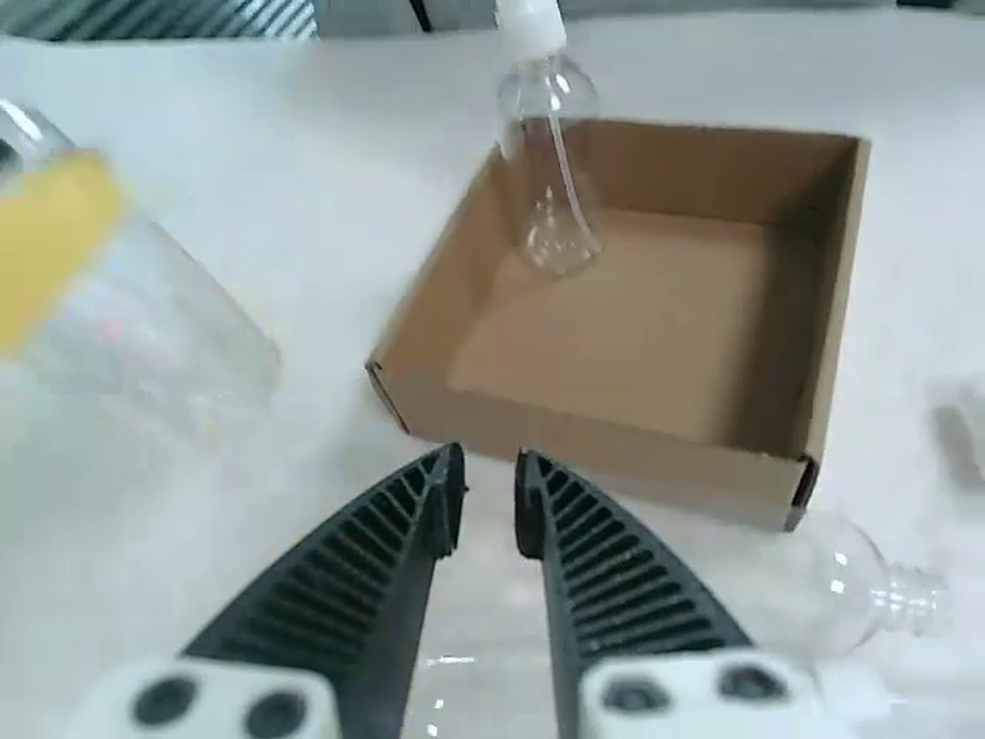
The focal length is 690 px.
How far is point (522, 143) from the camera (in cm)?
29.4
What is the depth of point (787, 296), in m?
0.314
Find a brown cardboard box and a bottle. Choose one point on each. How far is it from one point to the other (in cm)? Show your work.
Brown cardboard box: at (668, 370), depth: about 30.2 cm
Bottle: at (548, 96), depth: about 27.0 cm
Gap across the image: about 11.9 cm
Depth gap = 30.2 - 27.0 = 3.2 cm
Distance = sqrt(gap across the image^2 + depth gap^2) = sqrt(11.9^2 + 3.2^2) = 12.3 cm
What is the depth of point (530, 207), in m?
0.333
